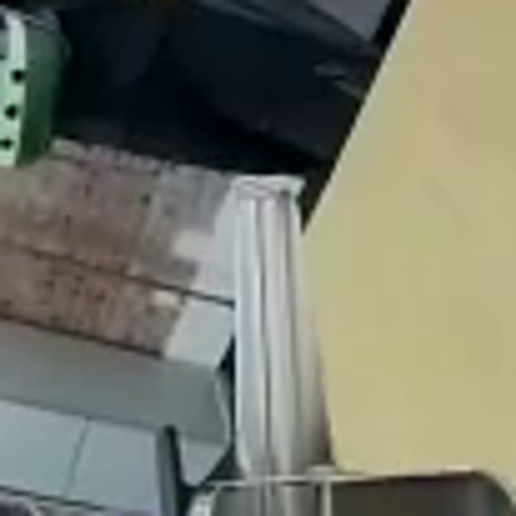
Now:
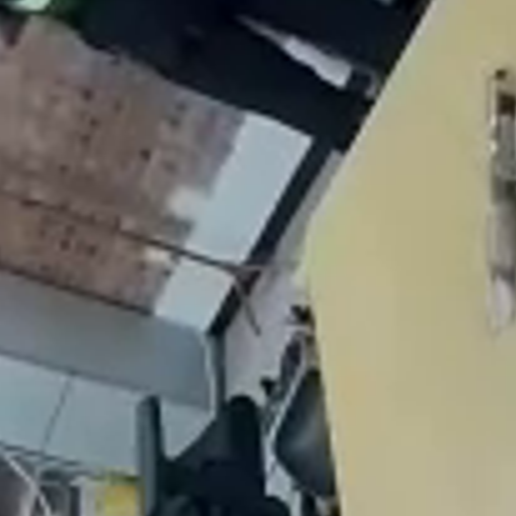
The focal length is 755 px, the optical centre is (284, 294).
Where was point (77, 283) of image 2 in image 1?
[88, 329]
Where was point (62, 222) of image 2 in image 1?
[71, 272]
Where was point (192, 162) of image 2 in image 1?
[192, 205]
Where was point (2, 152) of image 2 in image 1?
[8, 208]
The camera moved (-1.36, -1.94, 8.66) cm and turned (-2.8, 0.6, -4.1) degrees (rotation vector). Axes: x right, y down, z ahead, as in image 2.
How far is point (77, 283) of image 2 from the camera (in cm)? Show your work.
In image 1: (88, 329)
Lens distortion: small
Without the rotation = (88, 329) rotated by (2.8, -0.6, 4.1) degrees = (79, 278)
Shift in y = 278 − 283 = -5 px, too small to triangulate
Depth by eye ≈ 344.4 cm
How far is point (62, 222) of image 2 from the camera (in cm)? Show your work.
In image 1: (71, 272)
Lens distortion: small
Without the rotation = (71, 272) rotated by (2.8, -0.6, 4.1) degrees = (65, 219)
Shift in x = 65 − 62 = 3 px, too small to triangulate
Depth by eye ≈ 323.7 cm
